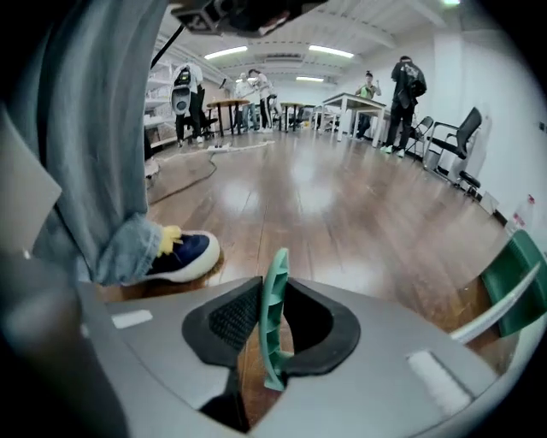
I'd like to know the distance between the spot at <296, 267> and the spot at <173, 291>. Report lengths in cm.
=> 21 cm
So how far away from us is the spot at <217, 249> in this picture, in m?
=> 0.21 m
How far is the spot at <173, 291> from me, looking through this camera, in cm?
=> 17 cm
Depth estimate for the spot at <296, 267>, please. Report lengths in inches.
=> 8 in
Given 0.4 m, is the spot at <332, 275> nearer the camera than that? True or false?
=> True
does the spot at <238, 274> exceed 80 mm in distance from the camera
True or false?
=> True
